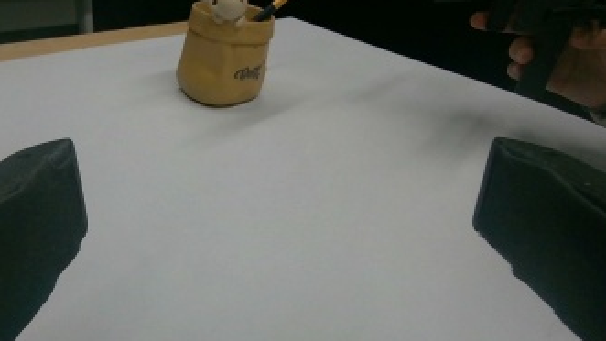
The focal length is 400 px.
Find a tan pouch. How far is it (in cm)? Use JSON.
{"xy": [222, 66], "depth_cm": 34.3}
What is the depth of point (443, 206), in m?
0.297
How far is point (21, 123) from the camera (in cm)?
29.4
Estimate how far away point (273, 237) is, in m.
0.238
